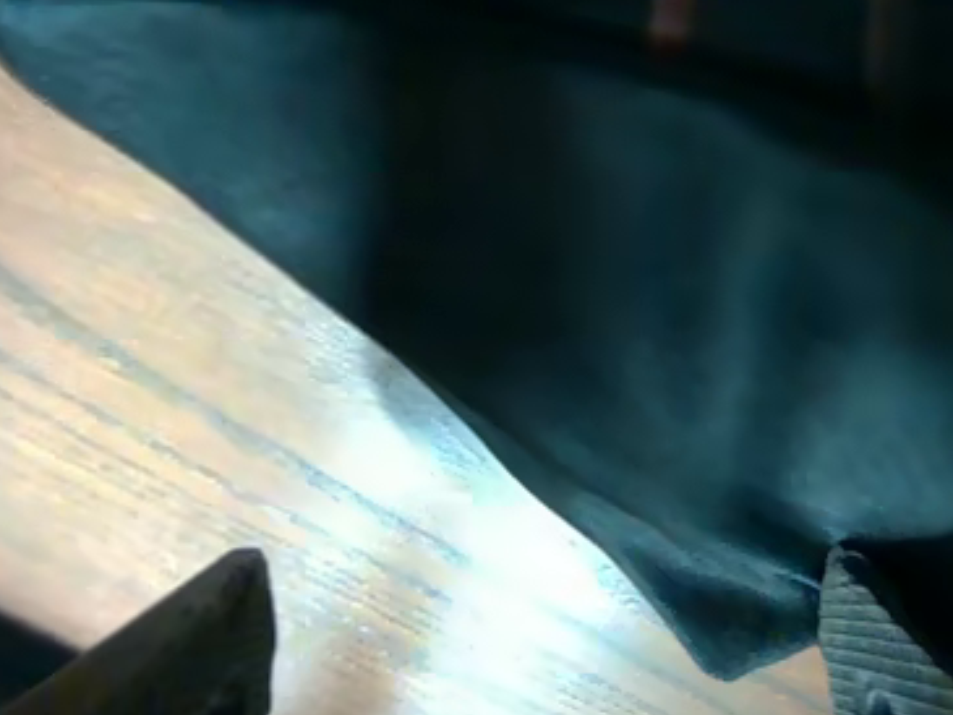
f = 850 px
Tell the distance of the fingers tips to the fabric at (x=821, y=160).
Answer:
5.8 centimetres
